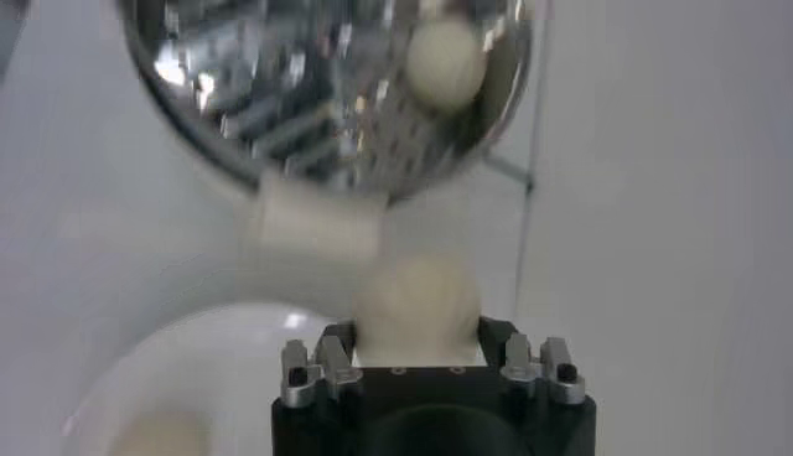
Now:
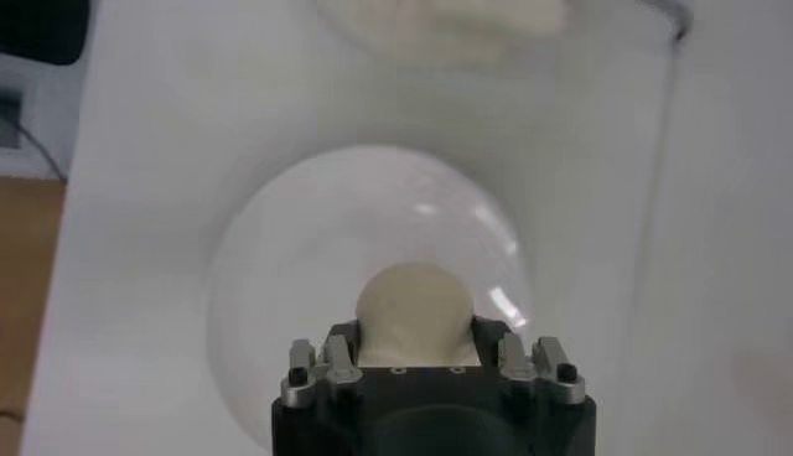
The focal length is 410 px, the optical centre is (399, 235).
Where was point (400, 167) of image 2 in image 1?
[272, 318]
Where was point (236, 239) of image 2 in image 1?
[98, 398]
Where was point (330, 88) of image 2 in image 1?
[209, 243]
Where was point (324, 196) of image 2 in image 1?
[195, 348]
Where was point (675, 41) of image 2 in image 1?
[527, 195]
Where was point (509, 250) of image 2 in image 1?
hidden
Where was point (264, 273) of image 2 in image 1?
[128, 427]
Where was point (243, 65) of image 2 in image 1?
[122, 225]
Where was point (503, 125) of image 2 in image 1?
[375, 269]
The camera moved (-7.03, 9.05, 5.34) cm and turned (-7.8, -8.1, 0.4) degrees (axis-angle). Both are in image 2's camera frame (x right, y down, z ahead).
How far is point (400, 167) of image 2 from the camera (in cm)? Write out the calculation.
Match in image 1: (272, 318)
Lens distortion: small
With the camera's turn undone = (272, 318) rotated by (7.8, 8.1, -0.4) degrees = (335, 260)
Shift in y = 260 - 167 = 93 px
Pixels from centre = 260 - 235 = 25 px
Depth = (focal length · move down - pixels from centre · move ahead) / shift = (410 · 9.05 - 25 · 5.34) / 93 = (3710.5 - 133.5) / 93 = 3577 / 93 = 38.5 cm
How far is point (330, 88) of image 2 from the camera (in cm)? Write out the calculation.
Match in image 1: (209, 243)
Lens distortion: small
With the camera's turn undone = (209, 243) rotated by (7.8, 8.1, -0.4) degrees = (274, 189)
Shift in y = 189 - 88 = 101 px
Pixels from centre = 189 - 235 = -46 px
Depth = (focal length · move down - pixels from centre · move ahead) / shift = (410 · 9.05 - (-46) · 5.34) / 101 = (3710.5 - (-245.64)) / 101 = 3956.14 / 101 = 39.2 cm
